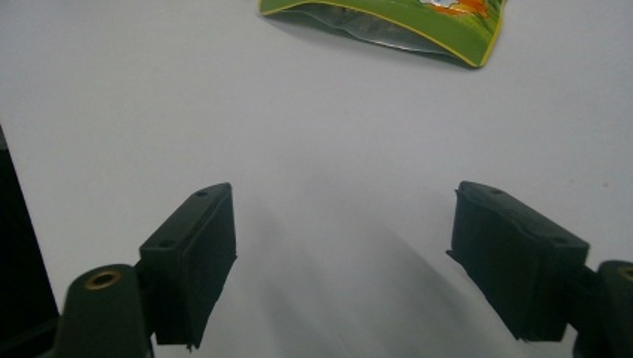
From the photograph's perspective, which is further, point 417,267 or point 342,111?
point 342,111

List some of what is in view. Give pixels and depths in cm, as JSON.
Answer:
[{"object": "yellow-green pouch", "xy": [388, 23], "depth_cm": 18.1}]

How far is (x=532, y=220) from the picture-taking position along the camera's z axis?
0.07m

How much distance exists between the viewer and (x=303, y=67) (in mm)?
183

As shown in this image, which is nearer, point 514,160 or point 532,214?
point 532,214

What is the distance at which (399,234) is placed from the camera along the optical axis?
123mm

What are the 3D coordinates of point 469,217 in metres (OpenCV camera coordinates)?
(0.041, 0.010, 0.086)

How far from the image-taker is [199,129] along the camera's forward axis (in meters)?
0.16

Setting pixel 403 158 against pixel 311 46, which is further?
pixel 311 46

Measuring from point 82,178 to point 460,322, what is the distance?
0.17 m

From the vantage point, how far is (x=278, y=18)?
0.705ft

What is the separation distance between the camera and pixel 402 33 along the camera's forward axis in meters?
0.18

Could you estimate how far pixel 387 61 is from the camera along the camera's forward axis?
18.1 cm

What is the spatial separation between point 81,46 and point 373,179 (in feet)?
0.70

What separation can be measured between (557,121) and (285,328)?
0.487 ft

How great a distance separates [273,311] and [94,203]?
0.09m

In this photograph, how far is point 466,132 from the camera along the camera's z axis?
14.9cm

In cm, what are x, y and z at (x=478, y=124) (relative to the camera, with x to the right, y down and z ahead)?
(7.6, -2.5, 15.0)
